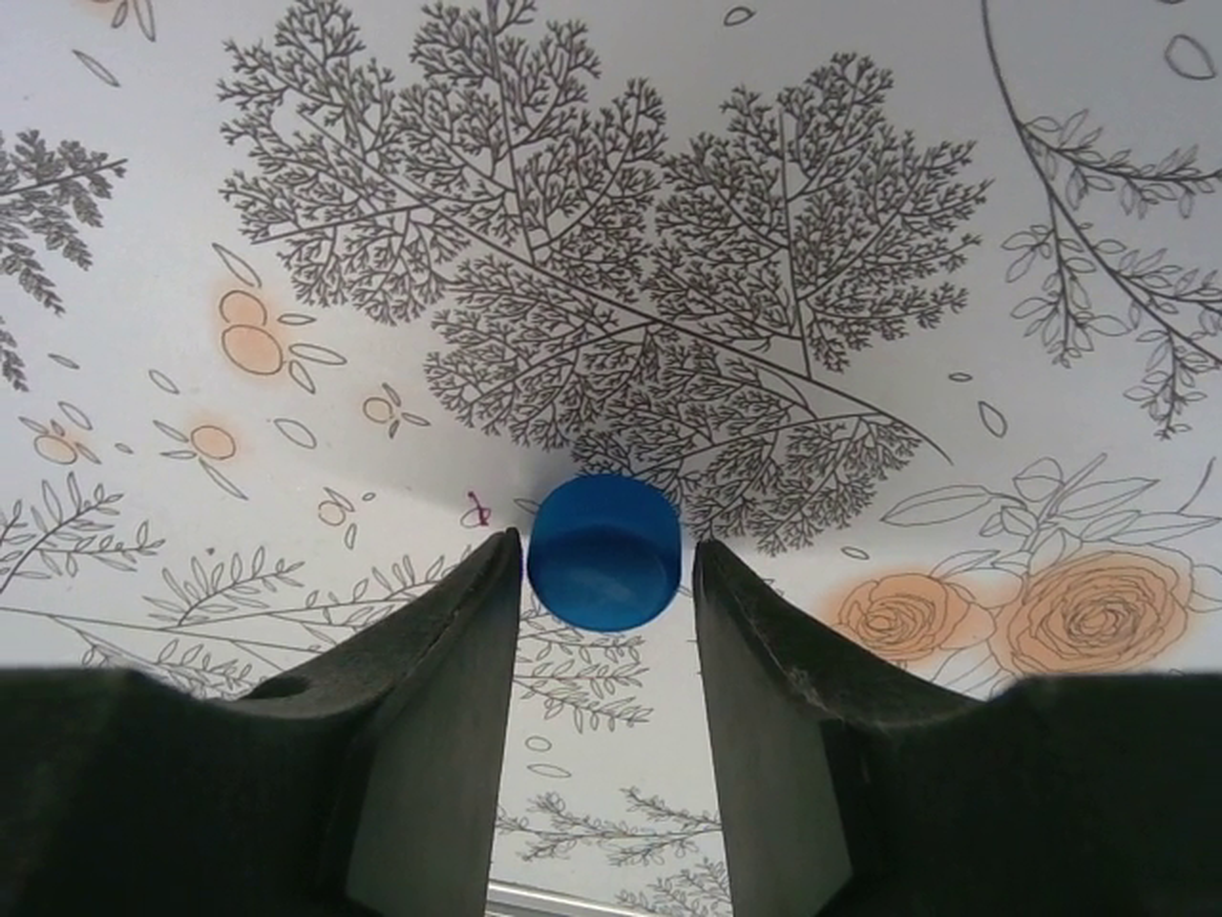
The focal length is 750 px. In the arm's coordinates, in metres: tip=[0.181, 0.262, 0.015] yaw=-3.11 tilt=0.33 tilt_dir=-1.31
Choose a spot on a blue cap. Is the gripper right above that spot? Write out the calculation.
Blue cap: pixel (604, 551)
Where the gripper would land: (605, 552)
Error right in the picture ≈ 0.001 m
Error up in the picture ≈ 0.009 m
Picture right, in the arm's axes = (cos(yaw), sin(yaw)) = (cos(-3.11), sin(-3.11)) = (-1.000, -0.032)
Picture up, in the arm's axes = (-sin(yaw), cos(yaw)) = (0.032, -1.000)
Move = error right × picture right + error up × picture up = 0.001 × (-1.000, -0.032) + 0.009 × (0.032, -1.000) = (-0.001, -0.009) m
Goal = tip + move = (0.181, 0.262) + (-0.001, -0.009) = (0.180, 0.253) m
Length of the move = √((-0.001)² + (-0.009)²) = 0.009 m
Lined up (within 0.02 m)? 0.009 < 0.02, so yes
